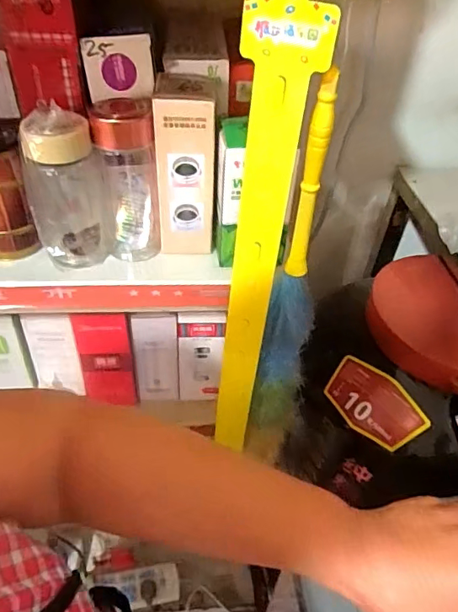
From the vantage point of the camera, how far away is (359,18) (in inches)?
24.79

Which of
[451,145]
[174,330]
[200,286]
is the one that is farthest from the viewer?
[451,145]

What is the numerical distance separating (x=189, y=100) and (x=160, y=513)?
1.229 ft

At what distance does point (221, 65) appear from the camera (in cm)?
51.5

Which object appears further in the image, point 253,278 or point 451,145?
point 451,145

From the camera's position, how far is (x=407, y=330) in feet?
2.287

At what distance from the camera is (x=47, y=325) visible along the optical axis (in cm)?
66.2

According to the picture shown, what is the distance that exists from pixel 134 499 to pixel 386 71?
773mm

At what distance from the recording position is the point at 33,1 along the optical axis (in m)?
0.465

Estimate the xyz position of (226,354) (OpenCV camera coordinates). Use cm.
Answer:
(-0.2, 5.3, 53.0)

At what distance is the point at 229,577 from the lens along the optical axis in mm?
1148

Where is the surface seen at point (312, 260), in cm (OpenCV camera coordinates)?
(16.6, -9.1, 96.8)

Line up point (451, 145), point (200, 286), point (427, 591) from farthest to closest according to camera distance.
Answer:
point (451, 145) > point (200, 286) > point (427, 591)

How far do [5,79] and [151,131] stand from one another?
16.8cm

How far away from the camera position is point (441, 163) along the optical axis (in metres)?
0.843

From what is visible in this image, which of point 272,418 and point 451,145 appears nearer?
point 272,418

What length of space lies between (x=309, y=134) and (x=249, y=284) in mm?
153

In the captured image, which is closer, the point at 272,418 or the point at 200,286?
the point at 200,286

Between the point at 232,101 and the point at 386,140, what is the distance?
1.360ft

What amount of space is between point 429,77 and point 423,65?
0.070ft

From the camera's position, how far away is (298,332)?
0.505m

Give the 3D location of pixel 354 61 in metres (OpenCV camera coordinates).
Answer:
(0.178, -0.344, 0.690)

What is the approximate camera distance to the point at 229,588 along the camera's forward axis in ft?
3.692
